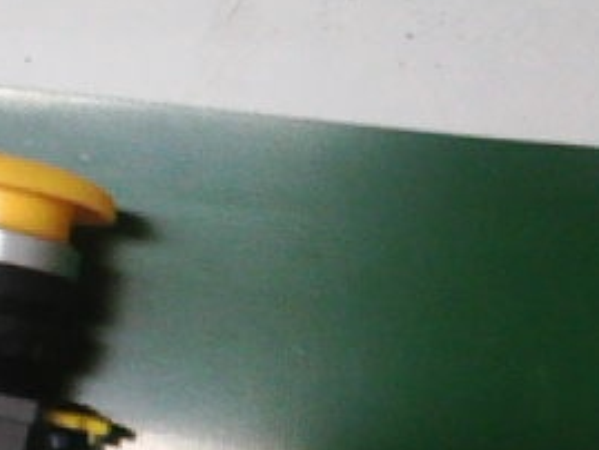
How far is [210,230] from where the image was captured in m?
0.212

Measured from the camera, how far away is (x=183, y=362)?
0.675 feet

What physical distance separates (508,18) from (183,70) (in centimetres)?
8.4

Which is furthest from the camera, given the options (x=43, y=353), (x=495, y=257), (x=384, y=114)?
(x=384, y=114)

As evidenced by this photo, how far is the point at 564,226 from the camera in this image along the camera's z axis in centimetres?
21.1

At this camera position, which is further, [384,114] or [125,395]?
[384,114]

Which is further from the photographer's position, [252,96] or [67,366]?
[252,96]

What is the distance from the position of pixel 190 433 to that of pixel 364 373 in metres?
0.034

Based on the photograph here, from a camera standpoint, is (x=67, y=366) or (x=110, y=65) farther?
(x=110, y=65)

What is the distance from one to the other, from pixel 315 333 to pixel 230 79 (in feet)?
0.352

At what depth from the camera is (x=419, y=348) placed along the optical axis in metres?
0.205

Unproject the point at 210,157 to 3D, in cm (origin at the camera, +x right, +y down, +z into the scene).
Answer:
(-1.7, -1.3, 21.6)

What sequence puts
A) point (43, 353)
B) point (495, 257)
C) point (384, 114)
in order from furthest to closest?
point (384, 114) > point (495, 257) > point (43, 353)

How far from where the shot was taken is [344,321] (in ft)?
0.679

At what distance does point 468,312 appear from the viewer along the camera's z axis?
207 mm

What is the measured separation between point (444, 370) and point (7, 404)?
3.14 inches

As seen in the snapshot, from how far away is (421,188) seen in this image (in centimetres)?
21.3

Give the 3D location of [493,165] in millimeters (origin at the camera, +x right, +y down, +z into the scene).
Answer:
(36, -11, 214)

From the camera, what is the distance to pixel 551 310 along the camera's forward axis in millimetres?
207

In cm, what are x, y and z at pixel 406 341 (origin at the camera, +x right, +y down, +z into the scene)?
(2.0, 2.2, 20.6)

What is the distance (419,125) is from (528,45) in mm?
34

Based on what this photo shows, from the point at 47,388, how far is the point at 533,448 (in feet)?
0.295

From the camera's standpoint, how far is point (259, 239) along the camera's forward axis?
21.1 cm
